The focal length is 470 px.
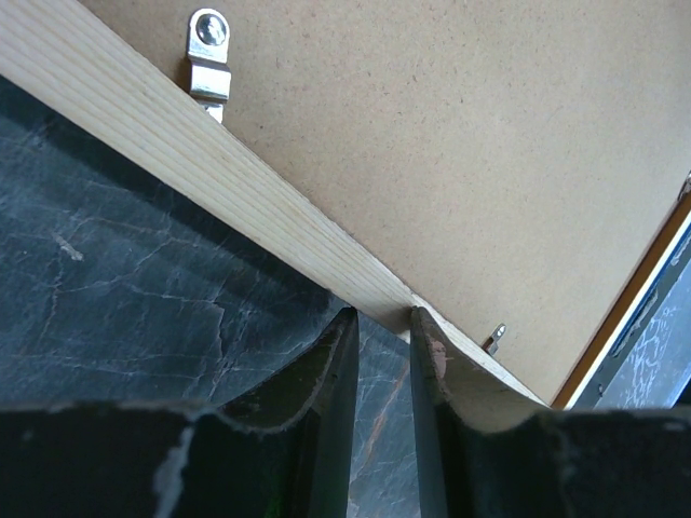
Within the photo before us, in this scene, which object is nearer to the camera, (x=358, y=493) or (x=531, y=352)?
(x=358, y=493)

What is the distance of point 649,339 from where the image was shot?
429 mm

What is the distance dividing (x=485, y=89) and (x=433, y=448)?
11.1 centimetres

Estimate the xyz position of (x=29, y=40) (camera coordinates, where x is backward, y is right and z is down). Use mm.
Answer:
(-72, -46, -32)

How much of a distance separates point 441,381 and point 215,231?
0.067 metres

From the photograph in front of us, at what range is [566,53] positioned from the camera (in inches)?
6.33

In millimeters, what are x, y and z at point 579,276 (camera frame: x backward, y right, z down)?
(-246, 129, 10)

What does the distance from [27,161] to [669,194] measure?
335mm

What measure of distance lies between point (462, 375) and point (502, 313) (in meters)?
0.132

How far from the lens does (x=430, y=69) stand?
0.420 feet

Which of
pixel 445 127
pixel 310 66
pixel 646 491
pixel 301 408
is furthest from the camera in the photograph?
pixel 445 127

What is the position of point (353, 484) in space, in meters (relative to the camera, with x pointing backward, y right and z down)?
(-0.205, 0.004, 0.099)

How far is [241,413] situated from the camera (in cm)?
7.2

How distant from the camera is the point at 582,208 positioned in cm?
21.6

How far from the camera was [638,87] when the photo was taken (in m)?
0.203

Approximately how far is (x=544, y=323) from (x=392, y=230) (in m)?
0.141

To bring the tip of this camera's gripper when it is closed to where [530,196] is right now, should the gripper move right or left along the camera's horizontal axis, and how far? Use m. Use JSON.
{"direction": "right", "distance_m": 0.064}

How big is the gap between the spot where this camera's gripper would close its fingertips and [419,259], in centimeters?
2.6

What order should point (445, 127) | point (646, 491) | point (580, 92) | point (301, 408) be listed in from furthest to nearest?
point (580, 92) → point (445, 127) → point (301, 408) → point (646, 491)

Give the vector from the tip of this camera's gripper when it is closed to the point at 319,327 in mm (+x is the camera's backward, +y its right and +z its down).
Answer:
(-5, -20, 3)

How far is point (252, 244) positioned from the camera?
0.126m

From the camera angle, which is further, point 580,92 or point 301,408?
point 580,92

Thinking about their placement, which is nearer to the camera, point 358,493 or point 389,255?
point 389,255

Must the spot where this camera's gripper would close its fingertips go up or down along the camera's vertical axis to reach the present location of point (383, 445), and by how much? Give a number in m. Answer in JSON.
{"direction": "down", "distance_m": 0.065}

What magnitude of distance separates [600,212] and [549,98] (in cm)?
9.3

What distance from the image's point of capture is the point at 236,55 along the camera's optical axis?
9.7cm

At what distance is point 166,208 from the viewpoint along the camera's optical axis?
4.29 inches
